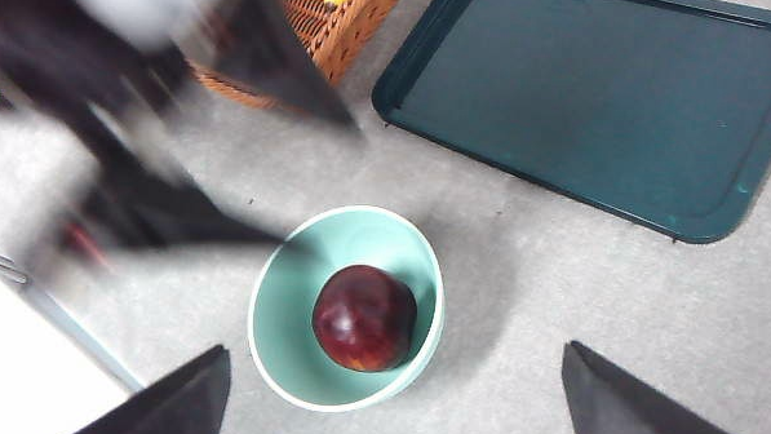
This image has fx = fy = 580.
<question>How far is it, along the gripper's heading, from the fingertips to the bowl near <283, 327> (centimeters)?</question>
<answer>22.6 centimeters</answer>
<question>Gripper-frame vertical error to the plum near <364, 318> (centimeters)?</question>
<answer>9.5 centimeters down</answer>
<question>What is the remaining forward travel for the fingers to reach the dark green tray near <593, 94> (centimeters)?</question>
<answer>28.7 centimeters</answer>
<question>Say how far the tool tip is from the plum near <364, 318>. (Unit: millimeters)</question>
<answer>203 millimeters</answer>
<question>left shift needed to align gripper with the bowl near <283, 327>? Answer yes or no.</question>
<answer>yes</answer>
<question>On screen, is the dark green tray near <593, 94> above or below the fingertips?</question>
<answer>above</answer>
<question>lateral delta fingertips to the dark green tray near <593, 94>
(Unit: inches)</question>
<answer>5.1 inches to the right</answer>
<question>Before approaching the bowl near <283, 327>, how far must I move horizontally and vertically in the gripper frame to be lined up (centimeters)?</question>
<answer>7.4 centimeters to the left, 13.0 centimeters down</answer>
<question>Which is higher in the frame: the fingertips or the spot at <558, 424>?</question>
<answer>the fingertips</answer>
